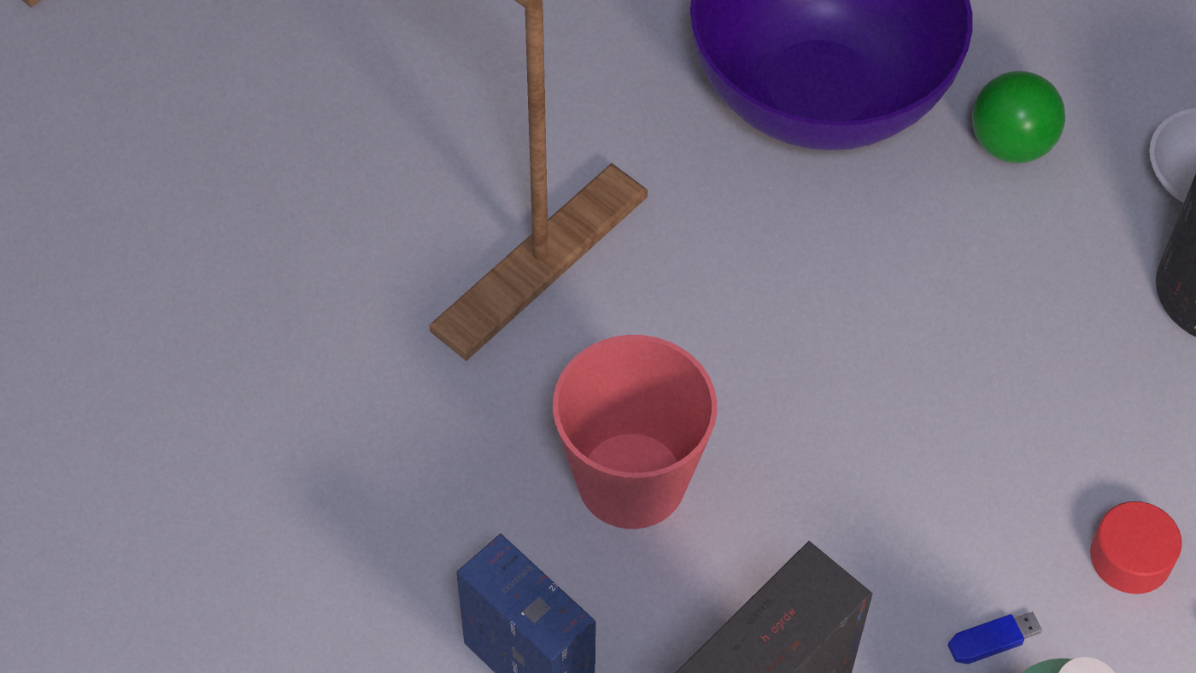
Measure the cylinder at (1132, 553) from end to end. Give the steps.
Physical size ~ 5.1 cm
Endpoints: (1115, 588), (1155, 507)
Size in the image = sqrt((1155 - 1115)**2 + (588 - 507)**2) = 90 px
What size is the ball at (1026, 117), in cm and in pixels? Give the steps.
Physical size ~ 5.5 cm
Endpoints: (972, 117), (1064, 117)
Size in the image = 1064 - 972 = 92 px
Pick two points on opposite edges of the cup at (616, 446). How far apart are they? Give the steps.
Physical size ~ 10.5 cm
Endpoints: (589, 509), (664, 340)
Size in the image = sqrt((664 - 589)**2 + (509 - 340)**2) = 185 px
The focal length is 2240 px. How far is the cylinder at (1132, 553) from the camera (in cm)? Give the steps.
Depth = focal length * physical size / size in the image = 2240 * 5.1 / 90 = 126.9 cm
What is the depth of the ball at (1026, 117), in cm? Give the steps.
Depth = focal length * physical size / size in the image = 2240 * 5.5 / 92 = 133.9 cm
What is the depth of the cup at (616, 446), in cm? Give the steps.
Depth = focal length * physical size / size in the image = 2240 * 10.5 / 185 = 127.1 cm
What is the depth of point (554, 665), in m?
1.130
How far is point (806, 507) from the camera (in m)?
1.272
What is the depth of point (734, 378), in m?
1.316
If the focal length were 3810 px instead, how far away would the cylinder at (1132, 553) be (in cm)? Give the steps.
Depth = focal length * physical size / size in the image = 3810 * 5.1 / 90 = 215.9 cm
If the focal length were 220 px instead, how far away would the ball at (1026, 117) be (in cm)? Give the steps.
Depth = focal length * physical size / size in the image = 220 * 5.5 / 92 = 13.2 cm
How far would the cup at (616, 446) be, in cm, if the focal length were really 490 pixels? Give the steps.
Depth = focal length * physical size / size in the image = 490 * 10.5 / 185 = 27.8 cm
